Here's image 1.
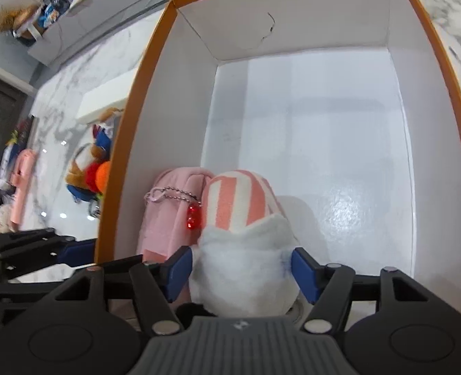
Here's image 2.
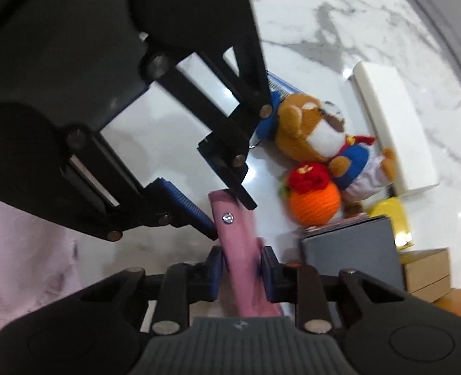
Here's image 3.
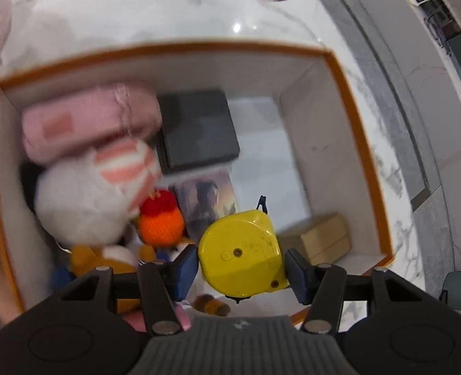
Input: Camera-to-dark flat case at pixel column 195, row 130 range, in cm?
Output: around 22.4 cm
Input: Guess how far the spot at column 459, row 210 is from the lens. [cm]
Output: around 107.0 cm
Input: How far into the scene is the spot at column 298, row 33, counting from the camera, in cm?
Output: around 37.9 cm
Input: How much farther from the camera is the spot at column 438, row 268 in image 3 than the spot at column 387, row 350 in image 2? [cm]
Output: 102.0 cm
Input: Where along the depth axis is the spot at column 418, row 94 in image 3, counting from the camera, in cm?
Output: around 111.7 cm
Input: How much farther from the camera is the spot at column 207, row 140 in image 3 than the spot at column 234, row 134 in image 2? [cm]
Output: 10.3 cm
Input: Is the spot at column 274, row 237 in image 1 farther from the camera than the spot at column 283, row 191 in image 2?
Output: no
